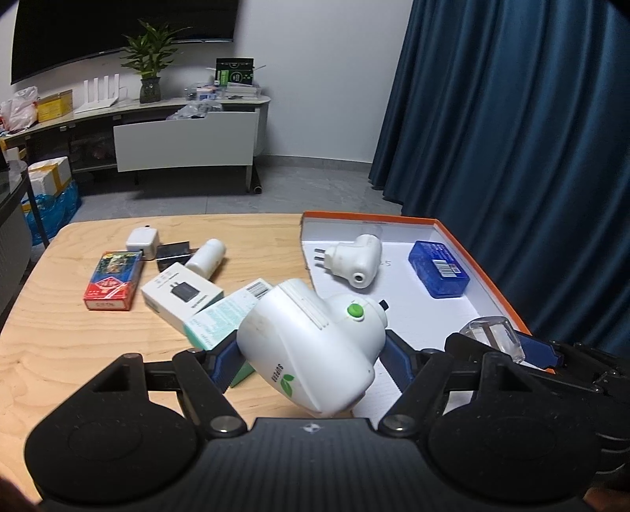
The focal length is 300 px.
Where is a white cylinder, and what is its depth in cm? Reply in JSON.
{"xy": [207, 256], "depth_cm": 31.8}
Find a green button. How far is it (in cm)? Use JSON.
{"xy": [355, 310], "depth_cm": 12.5}
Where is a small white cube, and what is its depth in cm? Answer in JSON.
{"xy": [142, 240], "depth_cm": 32.4}
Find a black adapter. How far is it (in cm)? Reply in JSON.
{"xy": [173, 252], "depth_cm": 32.4}
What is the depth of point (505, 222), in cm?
86.5
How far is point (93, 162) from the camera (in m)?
1.018
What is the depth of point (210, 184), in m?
1.328
